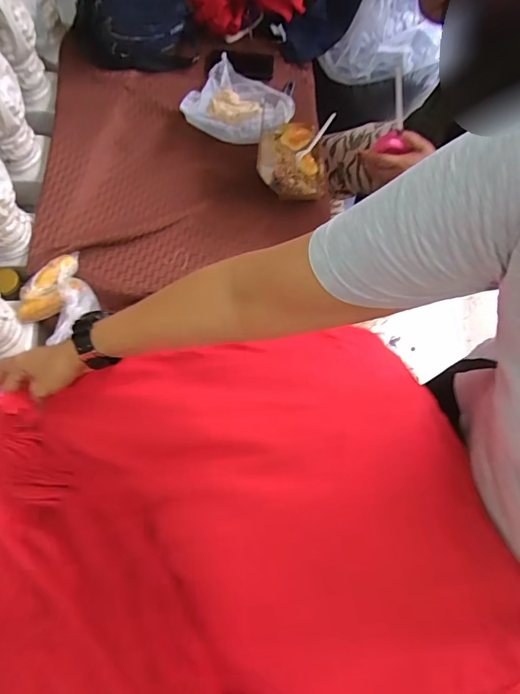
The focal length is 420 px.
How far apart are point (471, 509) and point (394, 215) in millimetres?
404

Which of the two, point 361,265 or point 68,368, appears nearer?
point 361,265

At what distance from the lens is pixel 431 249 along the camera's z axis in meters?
0.243

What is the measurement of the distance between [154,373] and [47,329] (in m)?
0.385

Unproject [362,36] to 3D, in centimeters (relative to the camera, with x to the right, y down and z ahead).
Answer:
(25.9, -81.6, 107.8)

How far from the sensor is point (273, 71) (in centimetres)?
97.8

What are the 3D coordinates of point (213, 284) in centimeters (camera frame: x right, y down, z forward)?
(-4.7, -6.2, 39.3)

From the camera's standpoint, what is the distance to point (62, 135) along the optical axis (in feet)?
2.793

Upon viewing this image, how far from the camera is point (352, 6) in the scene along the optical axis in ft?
3.401

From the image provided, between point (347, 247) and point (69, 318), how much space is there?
60.1cm

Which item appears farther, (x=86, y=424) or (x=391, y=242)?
(x=86, y=424)

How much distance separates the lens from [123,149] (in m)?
0.887

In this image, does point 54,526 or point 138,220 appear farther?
point 138,220

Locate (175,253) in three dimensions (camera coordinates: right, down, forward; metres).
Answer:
(-0.181, -0.199, 0.848)

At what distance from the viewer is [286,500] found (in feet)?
1.478

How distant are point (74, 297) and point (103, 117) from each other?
43.4cm

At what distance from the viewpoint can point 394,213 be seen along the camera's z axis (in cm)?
25.7

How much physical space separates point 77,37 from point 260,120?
17.96 inches

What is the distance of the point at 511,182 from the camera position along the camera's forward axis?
0.204 m

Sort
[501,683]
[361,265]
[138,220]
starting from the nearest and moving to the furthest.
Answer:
[361,265], [501,683], [138,220]

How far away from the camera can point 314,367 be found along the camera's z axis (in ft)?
1.657

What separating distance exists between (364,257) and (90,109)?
0.869 meters

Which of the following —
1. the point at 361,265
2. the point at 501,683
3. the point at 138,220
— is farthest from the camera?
the point at 138,220
